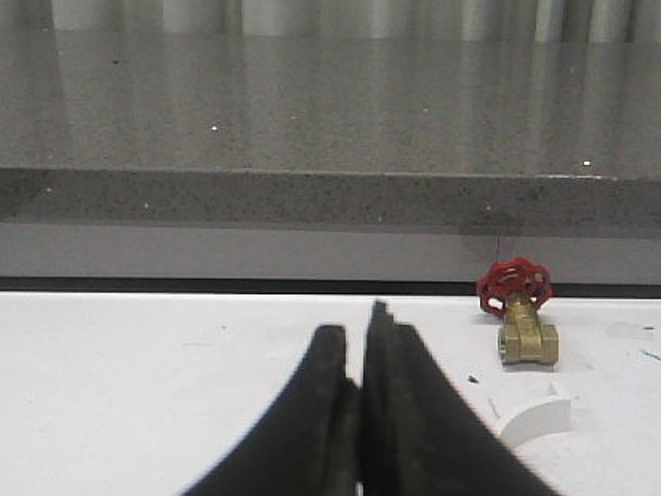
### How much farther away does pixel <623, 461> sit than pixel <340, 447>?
Roughly 32.2 centimetres farther from the camera.

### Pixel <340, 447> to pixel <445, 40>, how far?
About 109.6 centimetres.

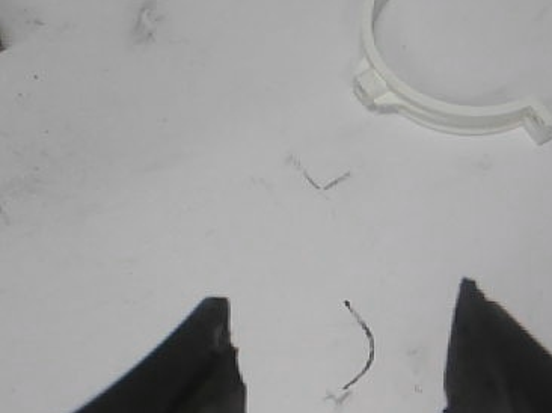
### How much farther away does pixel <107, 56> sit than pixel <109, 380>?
Roughly 7.7 centimetres farther from the camera.

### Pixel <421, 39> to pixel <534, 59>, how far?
About 6.5 centimetres.

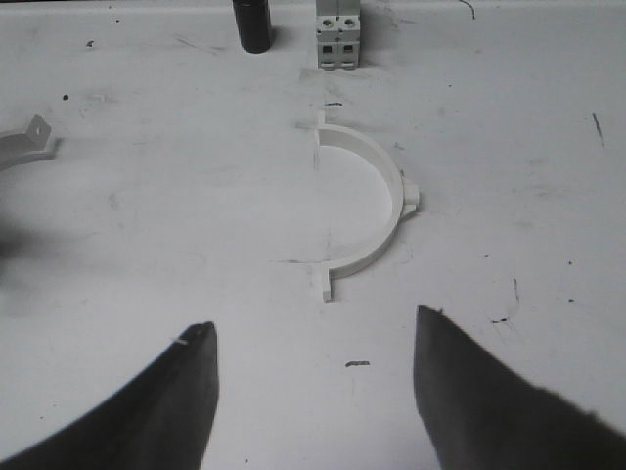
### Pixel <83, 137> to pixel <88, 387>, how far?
About 20.3 centimetres.

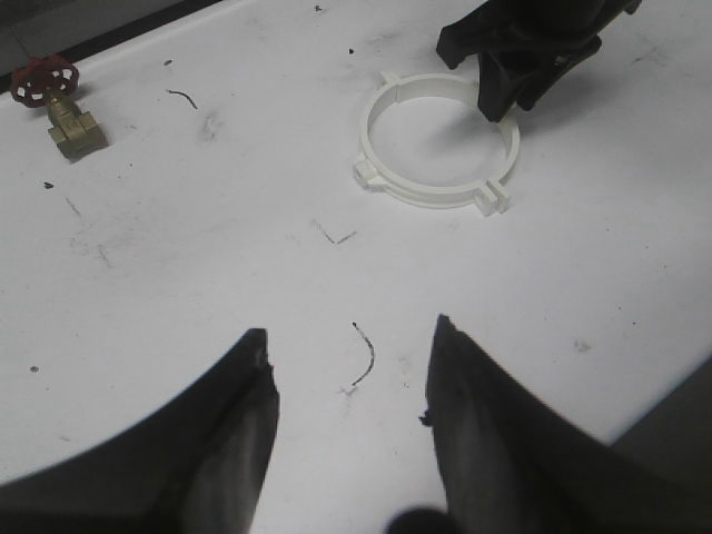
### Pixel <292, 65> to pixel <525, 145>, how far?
About 21.1 centimetres.

